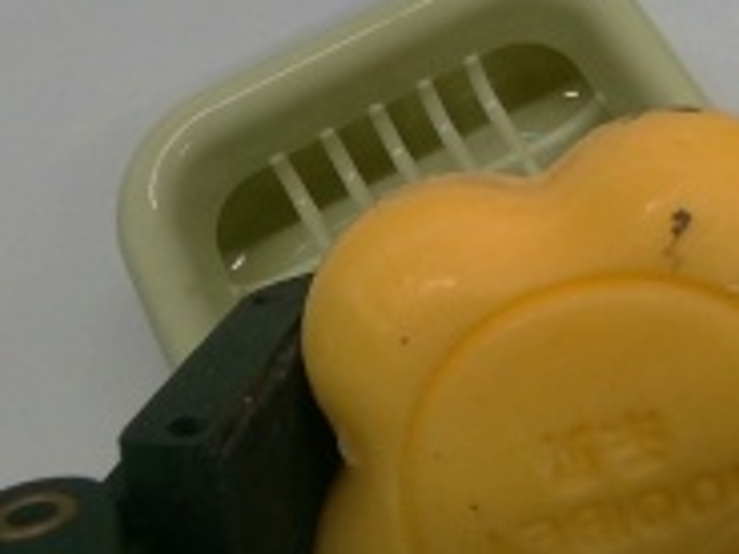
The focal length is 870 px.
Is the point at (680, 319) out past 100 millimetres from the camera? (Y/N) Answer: N.
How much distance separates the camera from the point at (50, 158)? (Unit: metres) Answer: Roughly 0.173 metres from the viewpoint.
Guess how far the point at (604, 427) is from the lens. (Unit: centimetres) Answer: Close to 6.7 centimetres.
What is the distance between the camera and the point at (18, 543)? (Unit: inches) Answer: 2.6 inches.
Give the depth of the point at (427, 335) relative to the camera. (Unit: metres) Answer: Maybe 0.071 metres.
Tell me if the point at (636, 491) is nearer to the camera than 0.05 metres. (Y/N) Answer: N.
